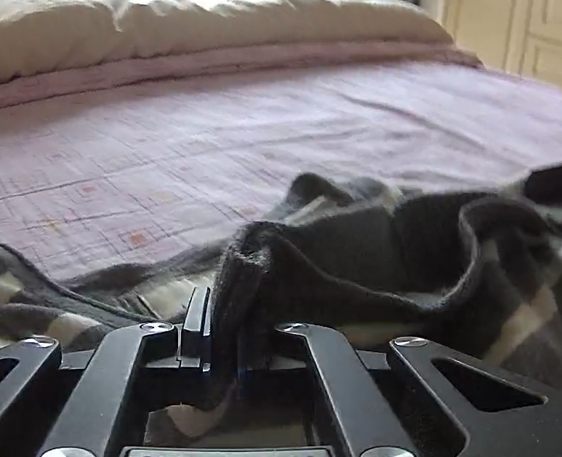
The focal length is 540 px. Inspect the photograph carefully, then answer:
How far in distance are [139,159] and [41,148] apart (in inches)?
4.19

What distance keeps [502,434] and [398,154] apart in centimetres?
47.7

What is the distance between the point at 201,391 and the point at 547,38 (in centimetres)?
225.4

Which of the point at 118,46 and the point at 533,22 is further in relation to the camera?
the point at 533,22

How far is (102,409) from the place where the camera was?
0.072 metres

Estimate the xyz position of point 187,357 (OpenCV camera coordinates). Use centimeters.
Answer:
(-1.8, 2.6, 10.3)

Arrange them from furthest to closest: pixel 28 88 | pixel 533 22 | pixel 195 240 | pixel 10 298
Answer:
pixel 533 22 → pixel 28 88 → pixel 195 240 → pixel 10 298

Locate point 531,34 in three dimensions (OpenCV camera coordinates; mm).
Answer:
(1054, -765, 1959)

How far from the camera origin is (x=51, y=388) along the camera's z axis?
8.2cm

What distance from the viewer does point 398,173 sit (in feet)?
1.577

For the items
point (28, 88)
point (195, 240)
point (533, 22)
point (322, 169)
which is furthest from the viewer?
point (533, 22)

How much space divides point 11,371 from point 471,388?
79 millimetres

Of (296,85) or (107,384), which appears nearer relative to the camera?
(107,384)

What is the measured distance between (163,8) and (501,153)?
1.682ft

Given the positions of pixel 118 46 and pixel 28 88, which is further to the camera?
pixel 118 46

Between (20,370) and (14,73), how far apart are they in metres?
0.641

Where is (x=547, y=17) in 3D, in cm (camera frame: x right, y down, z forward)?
(110.1, -81.5, 187.5)

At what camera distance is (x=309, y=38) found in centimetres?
90.6

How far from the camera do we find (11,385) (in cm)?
7.3

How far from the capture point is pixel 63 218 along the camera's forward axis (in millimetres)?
356

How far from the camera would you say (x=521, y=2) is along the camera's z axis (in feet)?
6.399

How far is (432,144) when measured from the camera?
0.556 meters

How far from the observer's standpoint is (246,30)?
81.9 cm
